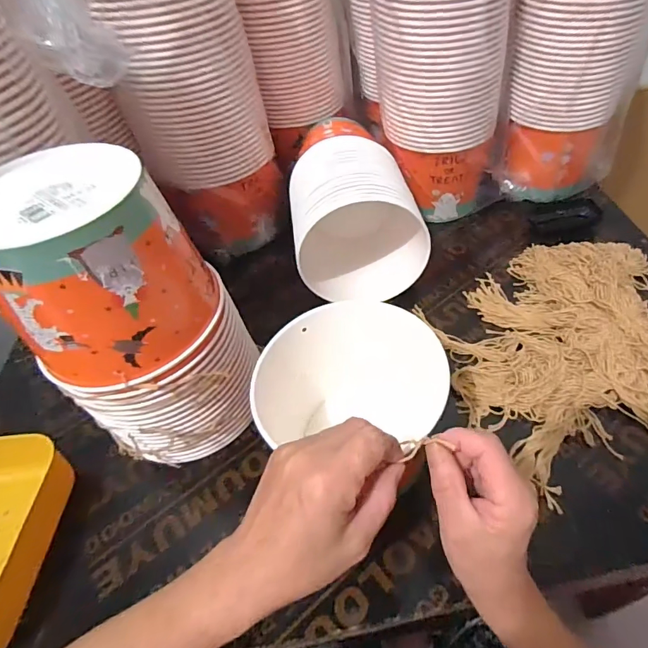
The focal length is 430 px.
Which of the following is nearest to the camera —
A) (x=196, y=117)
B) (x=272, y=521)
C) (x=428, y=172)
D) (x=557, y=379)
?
(x=272, y=521)

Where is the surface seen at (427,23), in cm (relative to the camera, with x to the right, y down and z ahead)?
(11.9, -34.7, 46.9)

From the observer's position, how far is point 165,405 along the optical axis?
41.1 centimetres

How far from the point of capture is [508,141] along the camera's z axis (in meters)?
0.621

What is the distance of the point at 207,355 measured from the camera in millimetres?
414

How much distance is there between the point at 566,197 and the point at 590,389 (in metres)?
0.385

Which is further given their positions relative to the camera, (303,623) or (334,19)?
(334,19)

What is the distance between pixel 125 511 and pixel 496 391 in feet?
1.329

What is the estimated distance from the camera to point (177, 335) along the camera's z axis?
1.253 ft

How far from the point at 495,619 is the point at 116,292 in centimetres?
34.8

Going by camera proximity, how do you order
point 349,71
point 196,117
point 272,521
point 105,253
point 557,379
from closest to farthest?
point 272,521 < point 105,253 < point 557,379 < point 196,117 < point 349,71

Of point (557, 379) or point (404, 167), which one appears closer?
point (557, 379)

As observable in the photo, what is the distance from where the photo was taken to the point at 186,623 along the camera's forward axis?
27.1 cm

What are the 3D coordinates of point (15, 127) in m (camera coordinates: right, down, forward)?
(-0.255, -0.167, 0.393)

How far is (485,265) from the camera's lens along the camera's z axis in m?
0.603

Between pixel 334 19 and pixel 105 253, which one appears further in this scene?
pixel 334 19

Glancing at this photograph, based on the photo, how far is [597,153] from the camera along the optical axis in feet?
2.032

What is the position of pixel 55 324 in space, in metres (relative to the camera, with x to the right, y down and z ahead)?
(-0.187, -0.001, 0.336)

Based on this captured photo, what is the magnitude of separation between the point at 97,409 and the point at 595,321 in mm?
524

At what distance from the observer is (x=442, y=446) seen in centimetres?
30.0

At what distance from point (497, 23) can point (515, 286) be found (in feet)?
1.063

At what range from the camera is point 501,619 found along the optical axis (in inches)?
11.39

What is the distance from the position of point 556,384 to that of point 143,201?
42.6cm
